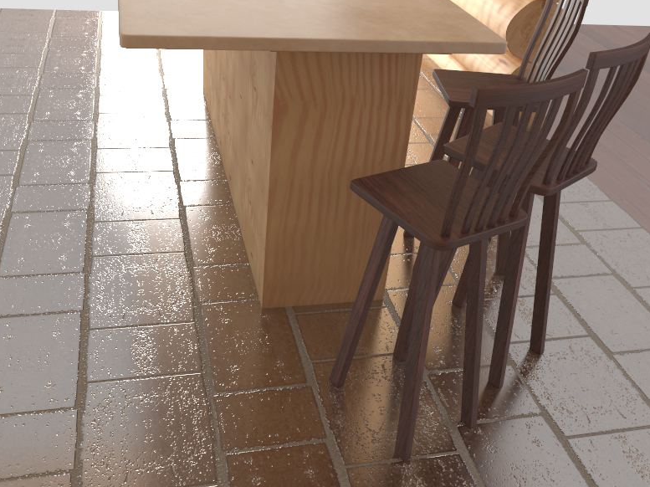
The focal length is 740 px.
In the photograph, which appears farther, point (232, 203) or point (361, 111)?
point (232, 203)

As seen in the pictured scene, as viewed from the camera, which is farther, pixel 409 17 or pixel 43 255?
pixel 43 255

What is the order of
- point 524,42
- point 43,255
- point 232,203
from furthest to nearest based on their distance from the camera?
point 524,42 → point 232,203 → point 43,255

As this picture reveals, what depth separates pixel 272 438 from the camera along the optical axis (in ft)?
8.27

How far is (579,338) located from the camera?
3.14 meters

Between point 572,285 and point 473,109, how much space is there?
101cm

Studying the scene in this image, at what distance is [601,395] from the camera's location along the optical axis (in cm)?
285

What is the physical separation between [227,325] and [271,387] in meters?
0.40

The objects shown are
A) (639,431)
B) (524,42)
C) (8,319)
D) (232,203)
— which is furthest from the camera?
(524,42)

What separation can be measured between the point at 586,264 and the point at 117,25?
4.41m

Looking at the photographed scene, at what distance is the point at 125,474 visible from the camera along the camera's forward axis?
2340mm

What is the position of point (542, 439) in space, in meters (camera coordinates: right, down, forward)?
(0.77, 0.69, 2.62)

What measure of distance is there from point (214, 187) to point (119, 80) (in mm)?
1669

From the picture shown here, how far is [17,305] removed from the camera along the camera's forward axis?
299 cm

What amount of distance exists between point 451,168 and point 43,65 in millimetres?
3850

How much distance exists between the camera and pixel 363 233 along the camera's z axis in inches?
119

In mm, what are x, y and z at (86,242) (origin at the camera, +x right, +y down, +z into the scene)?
(-1096, -6, 3423)

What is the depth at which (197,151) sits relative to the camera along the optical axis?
14.2 feet

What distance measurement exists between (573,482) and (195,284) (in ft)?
5.56

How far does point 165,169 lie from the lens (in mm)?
4101

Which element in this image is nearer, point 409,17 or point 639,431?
point 409,17

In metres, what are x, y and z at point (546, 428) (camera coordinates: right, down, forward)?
(0.80, 0.67, 2.67)

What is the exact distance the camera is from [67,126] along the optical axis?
4.45 metres
